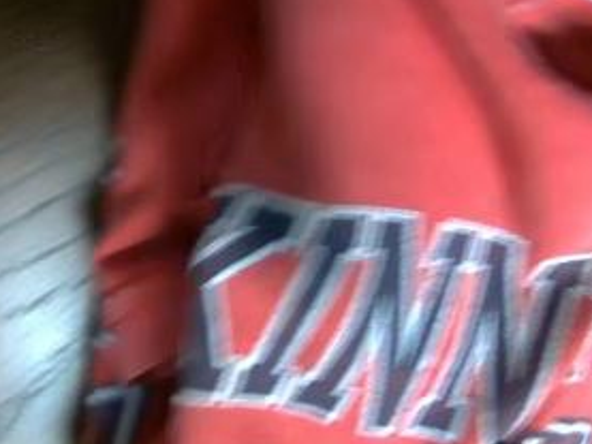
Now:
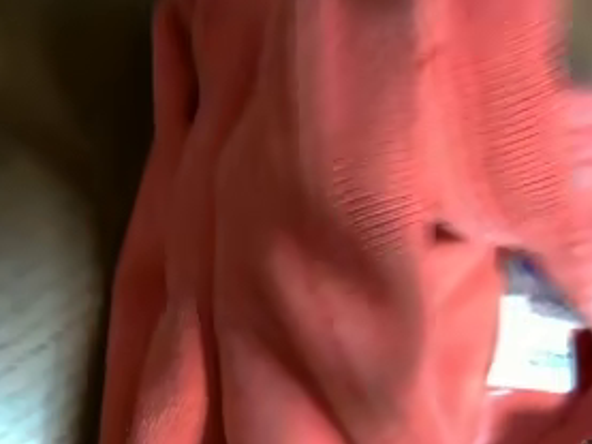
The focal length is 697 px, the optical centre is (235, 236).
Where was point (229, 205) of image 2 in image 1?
out of view
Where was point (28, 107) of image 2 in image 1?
out of view
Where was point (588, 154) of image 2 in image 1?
out of view
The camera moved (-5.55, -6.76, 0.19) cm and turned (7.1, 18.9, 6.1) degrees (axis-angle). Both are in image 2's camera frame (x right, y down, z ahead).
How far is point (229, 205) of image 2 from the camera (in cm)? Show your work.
In image 1: out of view, so can't triangulate
Depth ≈ 11.3 cm
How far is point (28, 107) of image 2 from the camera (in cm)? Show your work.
In image 1: out of view, so can't triangulate
Depth ≈ 12.5 cm
